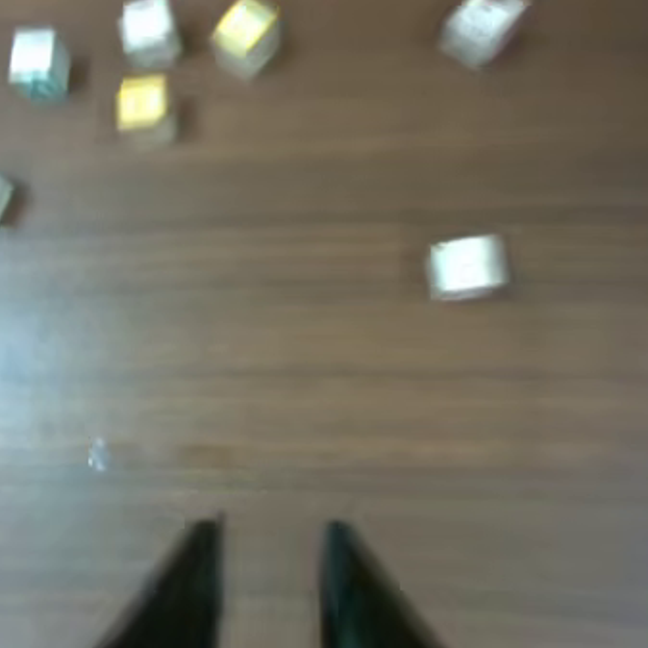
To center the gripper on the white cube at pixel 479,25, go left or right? Right
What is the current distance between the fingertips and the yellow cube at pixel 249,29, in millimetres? 403 mm
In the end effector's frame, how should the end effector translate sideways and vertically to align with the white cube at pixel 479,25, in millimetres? Right 134 mm, then up 77 mm
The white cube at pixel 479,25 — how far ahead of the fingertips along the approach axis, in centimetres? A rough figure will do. 38 cm
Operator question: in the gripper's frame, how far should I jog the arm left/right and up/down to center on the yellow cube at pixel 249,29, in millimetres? Left 18 mm, then up 75 mm
